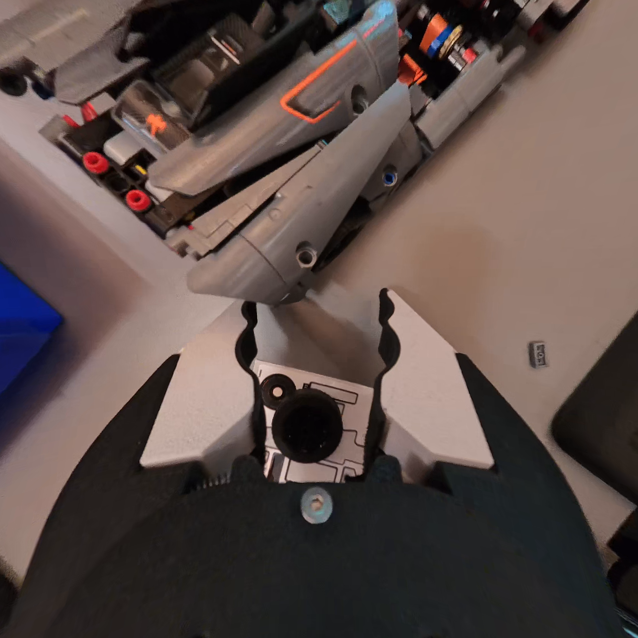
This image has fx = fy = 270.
How far away does the spot at pixel (x=229, y=27) sit from the point where this was shot? Reply in plain English.
Somewhere near 7.7 cm.

How far away does the spot at pixel (x=431, y=262) sit from the point where this was shot? Reply in plain English.
Somewhere near 16.9 cm.

How far away does the spot at pixel (x=537, y=509) sit from the point where this was shot? Reply in plain English.
Somewhere near 5.2 cm.

